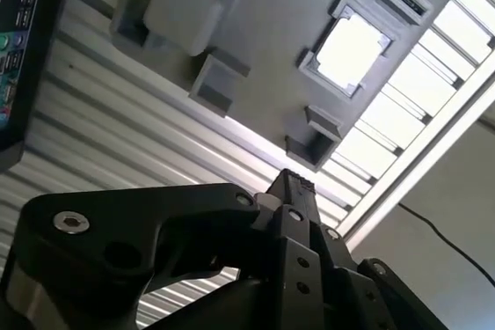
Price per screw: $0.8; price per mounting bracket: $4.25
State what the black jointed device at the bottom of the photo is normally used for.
Gripping and holding objects

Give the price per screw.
The price per screw is $0.8.

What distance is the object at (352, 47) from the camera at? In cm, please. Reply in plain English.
Somewhere near 27.8cm.

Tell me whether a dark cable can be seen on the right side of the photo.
Yes, a dark cable can be seen on the right side.

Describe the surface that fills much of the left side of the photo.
It is a pale grey surface with parallel ridges.

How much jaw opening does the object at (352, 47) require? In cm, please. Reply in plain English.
Close to 4.2cm.

